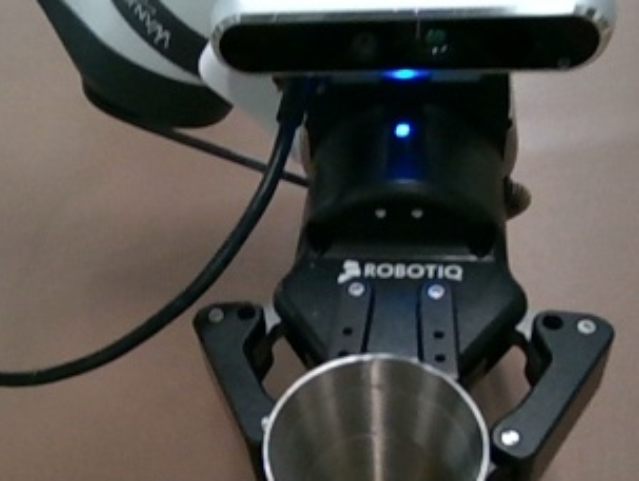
(1) Give the pixel coordinates of a steel cup.
Solution: (382, 450)
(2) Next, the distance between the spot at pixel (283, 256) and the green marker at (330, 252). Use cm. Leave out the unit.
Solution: green marker not found
